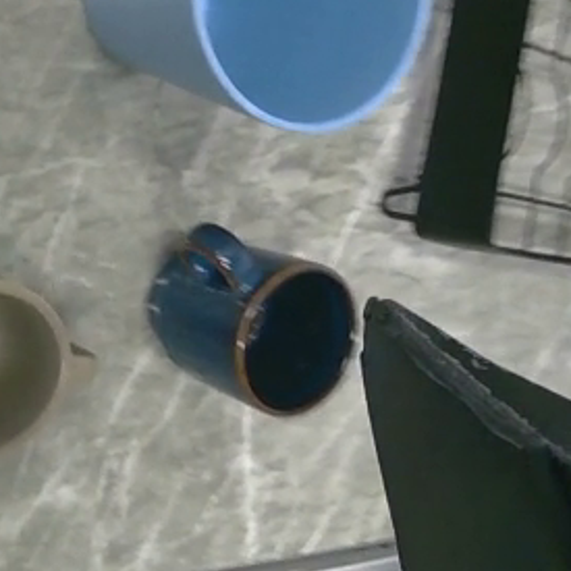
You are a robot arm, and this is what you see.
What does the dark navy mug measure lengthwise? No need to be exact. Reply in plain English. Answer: The longest side of the dark navy mug is approximately 0.09 metres.
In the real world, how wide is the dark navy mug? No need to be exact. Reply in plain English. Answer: Measured across, the dark navy mug comes to 0.06 metres.
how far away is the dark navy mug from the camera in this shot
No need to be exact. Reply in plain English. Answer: Along the camera's viewing axis, the dark navy mug is 0.37 metres out.
